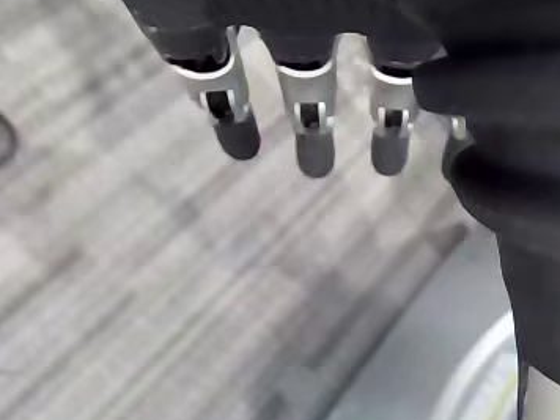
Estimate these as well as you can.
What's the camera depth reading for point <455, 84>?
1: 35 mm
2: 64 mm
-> 2: 64 mm
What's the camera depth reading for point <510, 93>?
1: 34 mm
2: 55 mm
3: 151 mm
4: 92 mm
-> 2: 55 mm
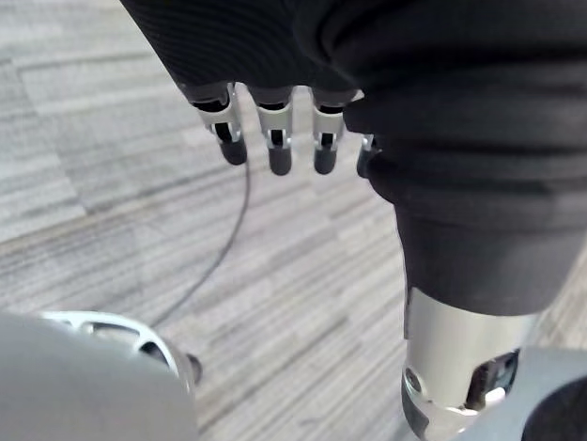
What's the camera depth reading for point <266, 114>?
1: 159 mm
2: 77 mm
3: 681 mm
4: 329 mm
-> 1: 159 mm
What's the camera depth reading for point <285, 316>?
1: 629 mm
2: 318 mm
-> 1: 629 mm
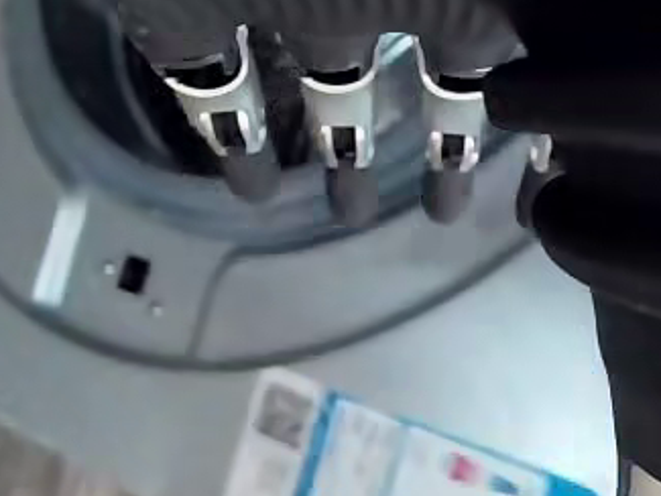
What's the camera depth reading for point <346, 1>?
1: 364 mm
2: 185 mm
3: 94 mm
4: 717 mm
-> 3: 94 mm
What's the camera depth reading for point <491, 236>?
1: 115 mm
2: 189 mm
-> 2: 189 mm
